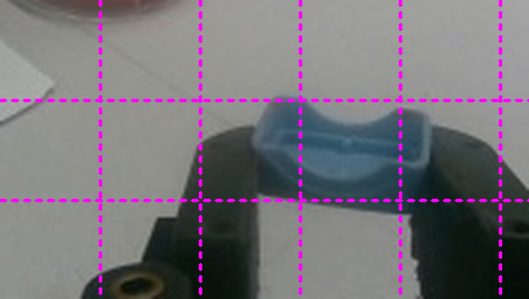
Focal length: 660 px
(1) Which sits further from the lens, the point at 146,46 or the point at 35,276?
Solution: the point at 146,46
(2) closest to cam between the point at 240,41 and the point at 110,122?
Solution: the point at 110,122
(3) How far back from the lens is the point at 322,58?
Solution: 10 inches
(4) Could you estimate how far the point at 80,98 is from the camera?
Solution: 9 inches
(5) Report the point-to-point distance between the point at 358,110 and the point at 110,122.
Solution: 3 inches
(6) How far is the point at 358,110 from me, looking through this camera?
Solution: 9 inches
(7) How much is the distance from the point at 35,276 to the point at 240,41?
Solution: 5 inches
